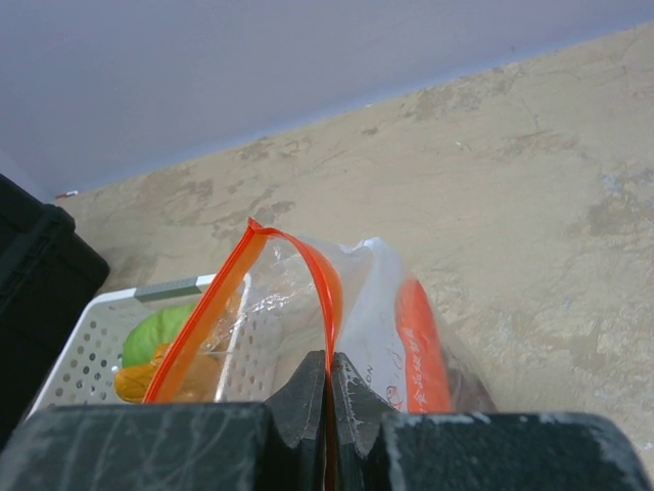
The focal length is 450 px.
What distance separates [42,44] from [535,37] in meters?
0.72

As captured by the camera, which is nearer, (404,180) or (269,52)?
(404,180)

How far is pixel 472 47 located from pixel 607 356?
45.2cm

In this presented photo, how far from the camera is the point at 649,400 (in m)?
0.29

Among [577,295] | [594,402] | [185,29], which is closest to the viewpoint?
[594,402]

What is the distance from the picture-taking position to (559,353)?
13.15 inches

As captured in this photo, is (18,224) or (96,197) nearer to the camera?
(18,224)

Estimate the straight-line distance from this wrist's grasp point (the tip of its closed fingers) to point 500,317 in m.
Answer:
0.27

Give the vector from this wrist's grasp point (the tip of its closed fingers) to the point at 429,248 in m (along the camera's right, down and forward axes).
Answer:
(0.104, -0.035, 0.304)

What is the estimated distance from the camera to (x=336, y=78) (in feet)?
2.18

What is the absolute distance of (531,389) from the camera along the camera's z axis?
0.33 metres

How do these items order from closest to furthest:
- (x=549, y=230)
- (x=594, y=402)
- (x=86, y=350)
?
(x=594, y=402) → (x=549, y=230) → (x=86, y=350)

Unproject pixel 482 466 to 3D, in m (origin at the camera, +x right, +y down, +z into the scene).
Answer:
(0.011, 0.016, 0.031)

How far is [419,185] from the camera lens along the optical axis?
0.51 m

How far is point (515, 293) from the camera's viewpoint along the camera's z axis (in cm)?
38.0

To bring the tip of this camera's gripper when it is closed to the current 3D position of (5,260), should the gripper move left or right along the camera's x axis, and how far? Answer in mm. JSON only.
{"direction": "left", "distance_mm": 381}

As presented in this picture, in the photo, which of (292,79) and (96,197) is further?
(96,197)

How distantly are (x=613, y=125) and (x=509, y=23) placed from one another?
0.694ft

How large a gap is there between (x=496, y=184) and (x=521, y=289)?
136 mm

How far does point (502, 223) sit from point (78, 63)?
26.58 inches

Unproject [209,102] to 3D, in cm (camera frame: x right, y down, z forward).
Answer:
(-18.9, -23.1, 72.3)

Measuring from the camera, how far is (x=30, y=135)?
0.83 metres

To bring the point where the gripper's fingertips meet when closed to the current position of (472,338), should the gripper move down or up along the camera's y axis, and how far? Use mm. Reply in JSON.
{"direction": "down", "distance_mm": 40}

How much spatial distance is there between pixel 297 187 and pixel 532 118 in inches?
11.91

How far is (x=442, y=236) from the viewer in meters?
0.45

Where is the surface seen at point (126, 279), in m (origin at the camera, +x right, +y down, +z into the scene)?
(-0.285, 0.049, 0.632)

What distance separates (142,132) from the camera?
0.79 metres
